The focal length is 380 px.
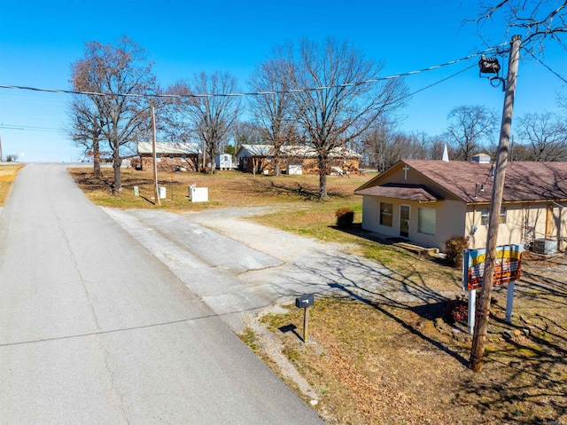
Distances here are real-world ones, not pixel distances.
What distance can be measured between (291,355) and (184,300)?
354 cm

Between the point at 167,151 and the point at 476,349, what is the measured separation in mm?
51889

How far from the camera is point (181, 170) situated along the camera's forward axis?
55094 mm

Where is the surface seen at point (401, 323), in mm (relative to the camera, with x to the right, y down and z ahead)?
(2569, 2405, 8258)

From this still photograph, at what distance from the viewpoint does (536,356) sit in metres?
6.91

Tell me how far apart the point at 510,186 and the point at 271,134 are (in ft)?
75.2

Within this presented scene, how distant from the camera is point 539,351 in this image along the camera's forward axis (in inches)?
279

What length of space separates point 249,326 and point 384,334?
2770 mm

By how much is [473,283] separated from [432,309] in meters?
1.98

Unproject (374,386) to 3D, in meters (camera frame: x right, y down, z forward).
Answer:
(1.40, 2.68, 5.86)

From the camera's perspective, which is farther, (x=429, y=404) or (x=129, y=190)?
(x=129, y=190)

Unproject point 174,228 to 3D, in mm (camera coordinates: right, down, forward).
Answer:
(-5396, 786, 18750)

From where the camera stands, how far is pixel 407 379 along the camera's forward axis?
6.08m

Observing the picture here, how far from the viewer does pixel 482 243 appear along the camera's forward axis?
15703mm

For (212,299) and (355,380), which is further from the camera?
(212,299)

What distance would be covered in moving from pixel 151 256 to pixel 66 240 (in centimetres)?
434

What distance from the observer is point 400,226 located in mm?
18328

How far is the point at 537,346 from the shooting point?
7.29m

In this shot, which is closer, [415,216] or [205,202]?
[415,216]

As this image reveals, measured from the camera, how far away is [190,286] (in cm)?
1030

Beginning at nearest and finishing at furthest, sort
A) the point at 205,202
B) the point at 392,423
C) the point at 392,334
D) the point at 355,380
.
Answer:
the point at 392,423 < the point at 355,380 < the point at 392,334 < the point at 205,202

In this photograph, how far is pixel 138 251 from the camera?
13.8 metres

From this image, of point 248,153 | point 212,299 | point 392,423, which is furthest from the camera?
point 248,153
